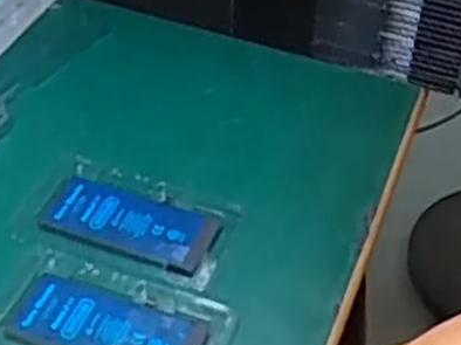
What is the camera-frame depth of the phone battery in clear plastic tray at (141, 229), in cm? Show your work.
Opposite edges: (52, 193), (213, 247)
True size across the line of sight ≈ 10.3 cm
Size in the image = √((213 - 52)² + (247 - 193)²) = 170 px
Focal length ≈ 930 px
Distance = focal length × true size / size in the image = 930 × 10.3 / 170 = 56.3 cm
